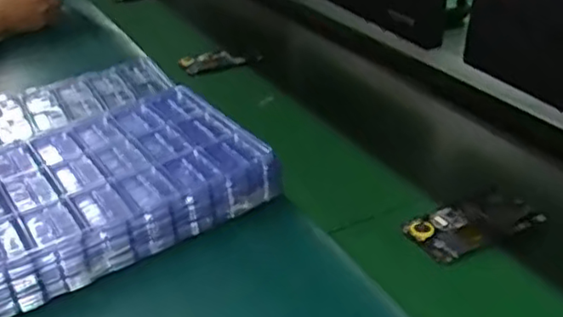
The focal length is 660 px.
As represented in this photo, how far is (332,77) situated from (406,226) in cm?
58.6

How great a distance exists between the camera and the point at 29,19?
1.149 metres

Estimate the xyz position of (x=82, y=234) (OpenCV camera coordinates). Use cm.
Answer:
(-16.8, 6.4, 54.7)

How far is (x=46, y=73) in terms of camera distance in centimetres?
108.9

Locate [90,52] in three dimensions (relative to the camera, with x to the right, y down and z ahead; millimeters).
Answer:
(-331, -184, 1124)

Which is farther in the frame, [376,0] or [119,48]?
[119,48]

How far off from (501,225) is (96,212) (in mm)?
369

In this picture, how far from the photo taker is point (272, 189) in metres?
0.645

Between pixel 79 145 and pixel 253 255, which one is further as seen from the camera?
pixel 79 145

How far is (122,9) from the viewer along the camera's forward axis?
52.45 inches

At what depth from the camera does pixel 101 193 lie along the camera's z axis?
24.28 inches

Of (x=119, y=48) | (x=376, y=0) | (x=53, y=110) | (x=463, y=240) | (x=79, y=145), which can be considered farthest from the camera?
(x=119, y=48)

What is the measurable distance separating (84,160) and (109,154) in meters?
0.026

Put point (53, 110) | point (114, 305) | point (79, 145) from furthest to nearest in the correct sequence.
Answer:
point (53, 110)
point (79, 145)
point (114, 305)

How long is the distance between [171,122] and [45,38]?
527mm

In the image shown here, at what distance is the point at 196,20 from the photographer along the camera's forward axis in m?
1.388

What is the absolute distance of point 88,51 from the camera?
112.3 centimetres

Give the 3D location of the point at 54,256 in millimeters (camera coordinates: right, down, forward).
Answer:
(-186, 80, 535)

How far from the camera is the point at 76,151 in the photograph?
0.666m

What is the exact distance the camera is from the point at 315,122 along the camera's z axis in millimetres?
929

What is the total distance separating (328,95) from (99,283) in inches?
28.38

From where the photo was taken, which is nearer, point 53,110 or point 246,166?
point 246,166

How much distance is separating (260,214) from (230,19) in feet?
2.717
